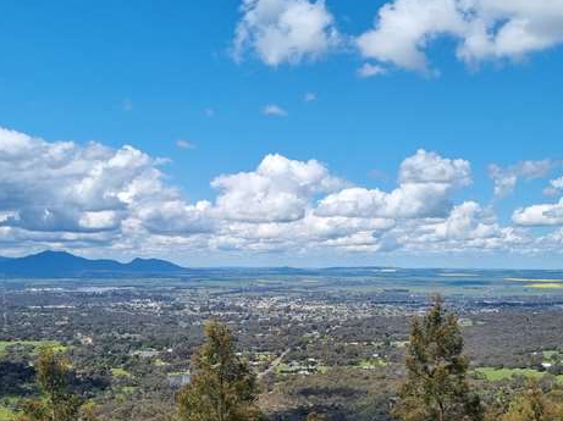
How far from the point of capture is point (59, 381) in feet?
73.6

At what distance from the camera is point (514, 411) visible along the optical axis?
46.3 metres

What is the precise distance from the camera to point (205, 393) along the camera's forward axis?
971 inches

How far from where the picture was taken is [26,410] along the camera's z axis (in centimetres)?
2164

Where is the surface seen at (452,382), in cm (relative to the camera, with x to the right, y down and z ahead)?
(783, 806, 2578)

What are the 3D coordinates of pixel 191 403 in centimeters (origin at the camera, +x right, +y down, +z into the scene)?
(-409, 879, 2449)

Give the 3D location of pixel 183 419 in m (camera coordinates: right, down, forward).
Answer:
(-4.47, 9.63, 24.72)

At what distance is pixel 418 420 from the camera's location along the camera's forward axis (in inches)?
1042

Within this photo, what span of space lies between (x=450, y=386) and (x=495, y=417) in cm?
3873

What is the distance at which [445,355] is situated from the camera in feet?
85.1

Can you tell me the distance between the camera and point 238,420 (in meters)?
24.8

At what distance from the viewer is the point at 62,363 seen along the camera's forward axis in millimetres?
22928

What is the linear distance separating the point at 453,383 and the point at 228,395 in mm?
10338

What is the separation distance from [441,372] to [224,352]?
9.98m

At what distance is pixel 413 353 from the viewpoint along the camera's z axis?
26188 mm
